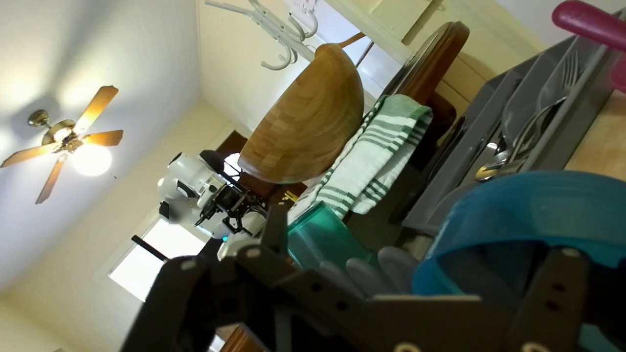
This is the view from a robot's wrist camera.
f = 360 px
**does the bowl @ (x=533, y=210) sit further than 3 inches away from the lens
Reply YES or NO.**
YES

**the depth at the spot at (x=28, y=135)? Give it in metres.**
It's about 2.632 metres away.

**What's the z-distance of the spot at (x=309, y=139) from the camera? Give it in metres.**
Somewhere near 0.564 metres.

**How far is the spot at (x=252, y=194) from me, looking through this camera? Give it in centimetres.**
The spot at (x=252, y=194) sits about 124.6 centimetres away.

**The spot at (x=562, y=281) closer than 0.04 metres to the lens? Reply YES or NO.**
NO

